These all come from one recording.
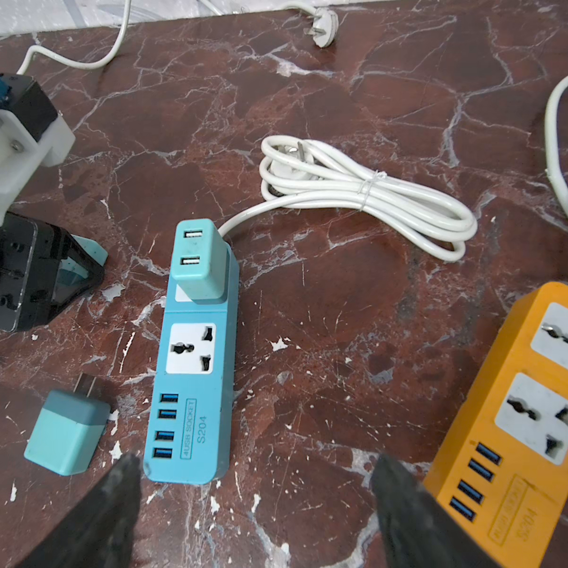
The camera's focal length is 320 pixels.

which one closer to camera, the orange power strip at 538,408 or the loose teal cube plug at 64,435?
the orange power strip
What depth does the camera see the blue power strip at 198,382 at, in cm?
around 21.8 cm
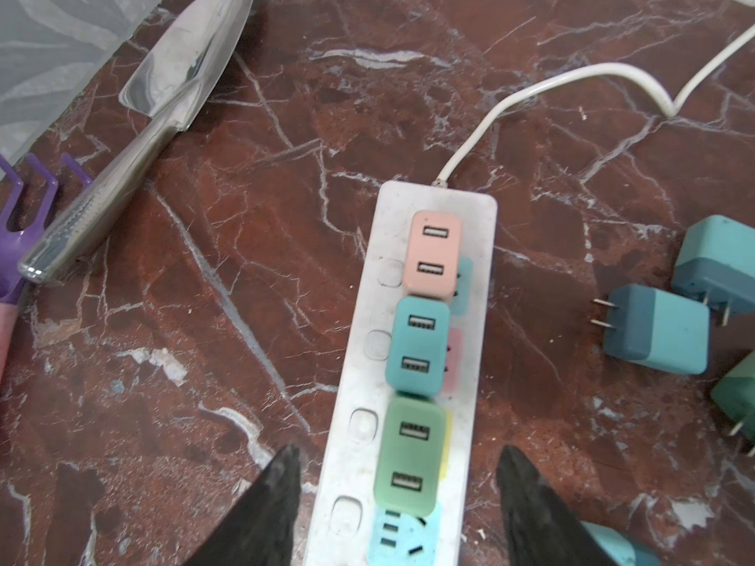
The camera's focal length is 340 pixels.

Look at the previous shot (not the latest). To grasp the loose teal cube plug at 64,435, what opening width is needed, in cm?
around 4.6 cm
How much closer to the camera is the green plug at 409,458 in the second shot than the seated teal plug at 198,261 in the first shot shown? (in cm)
5.9 cm
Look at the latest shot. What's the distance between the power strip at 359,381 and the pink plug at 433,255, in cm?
around 8.3 cm
